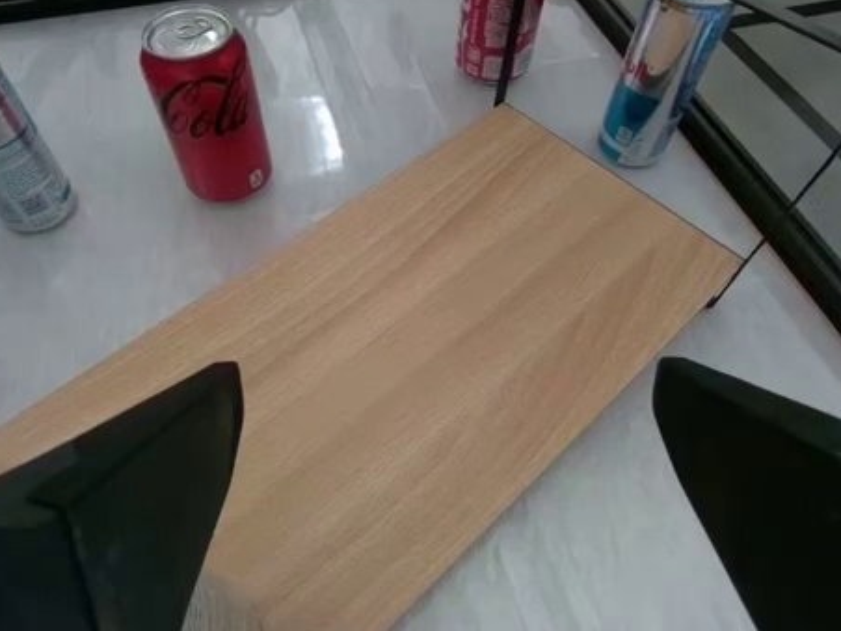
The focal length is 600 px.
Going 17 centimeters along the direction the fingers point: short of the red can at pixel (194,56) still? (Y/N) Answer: Y.
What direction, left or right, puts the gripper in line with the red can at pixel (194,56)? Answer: Left.
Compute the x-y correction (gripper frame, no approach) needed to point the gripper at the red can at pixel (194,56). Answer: Left: 12.4 centimeters, up: 6.4 centimeters.
